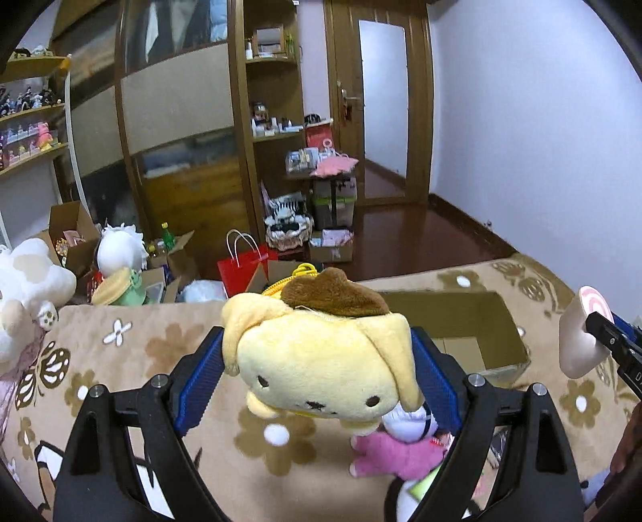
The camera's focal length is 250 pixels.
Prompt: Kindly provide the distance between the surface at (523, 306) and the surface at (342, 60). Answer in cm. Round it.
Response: About 190 cm.

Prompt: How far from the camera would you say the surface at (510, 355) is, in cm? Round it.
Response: Close to 25 cm.

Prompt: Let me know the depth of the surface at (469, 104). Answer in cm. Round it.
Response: Its depth is about 131 cm.

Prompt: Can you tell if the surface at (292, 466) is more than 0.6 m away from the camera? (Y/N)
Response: N.

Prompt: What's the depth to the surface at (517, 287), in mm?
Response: 454 mm, roughly.

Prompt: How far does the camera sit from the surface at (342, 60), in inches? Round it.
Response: Maybe 55 in.

